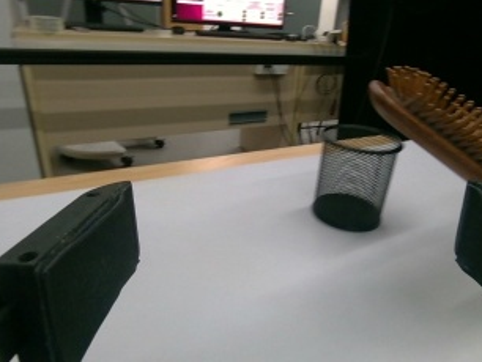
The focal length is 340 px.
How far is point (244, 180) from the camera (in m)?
0.484
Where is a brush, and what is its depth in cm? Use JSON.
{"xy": [468, 137], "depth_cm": 24.6}
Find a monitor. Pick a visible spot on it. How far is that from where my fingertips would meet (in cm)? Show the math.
Where the fingertips would meet: at (288, 195), depth ≈ 11.4 cm
Monitor: at (222, 5), depth ≈ 174.2 cm
Ahead = object depth - fingertip depth = 174.2 - 11.4 = 162.8 cm
Right of the fingertips ≈ -19.6 cm
Down from the fingertips ≈ -86.4 cm
Straight-line distance = √(ahead² + right² + down²) = √(162.8² + (-19.6)² + (-86.4)²) = 185.3 cm
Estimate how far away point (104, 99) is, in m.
1.364
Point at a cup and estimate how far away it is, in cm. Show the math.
Position in the image: (350, 210)
Opposite edges: (344, 229), (365, 126)
Apparent span = √((365 - 344)² + (229 - 126)²) = 105 px
True span ≈ 12.6 cm
Distance from the camera = focal length · true span / apparent span = 340 · 12.6 / 105 = 40.8 cm
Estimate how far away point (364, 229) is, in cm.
38.1
